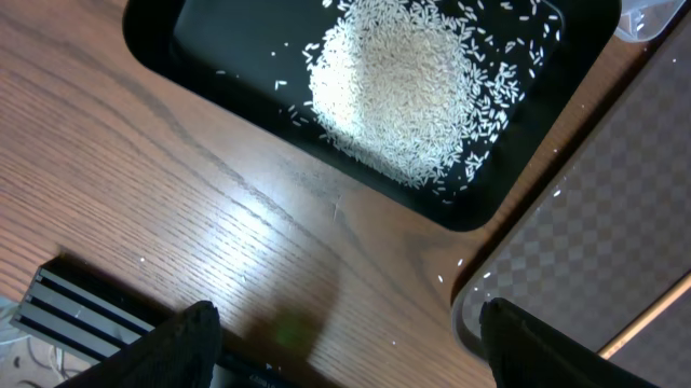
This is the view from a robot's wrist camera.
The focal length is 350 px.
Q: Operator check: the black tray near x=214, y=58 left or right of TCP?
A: left
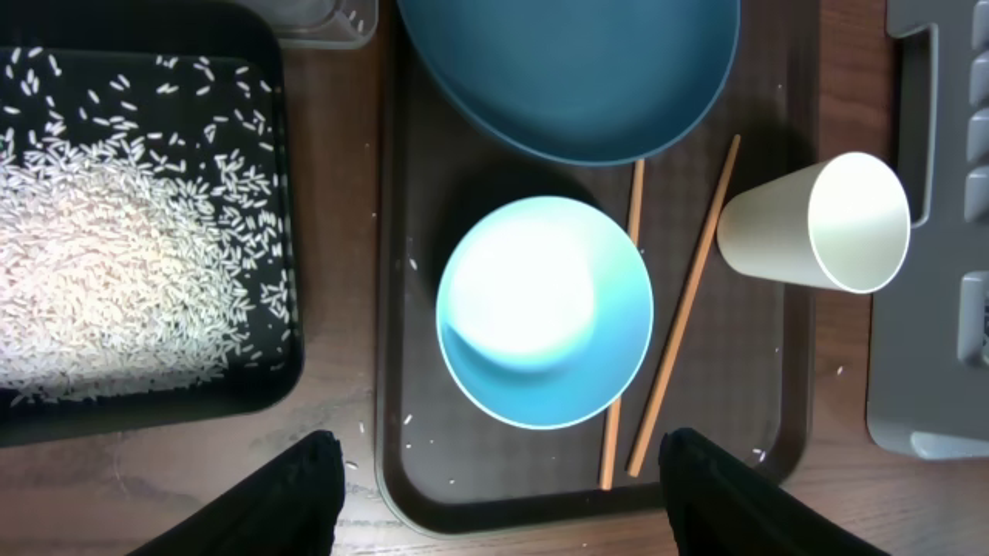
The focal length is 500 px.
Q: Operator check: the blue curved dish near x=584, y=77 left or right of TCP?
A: right
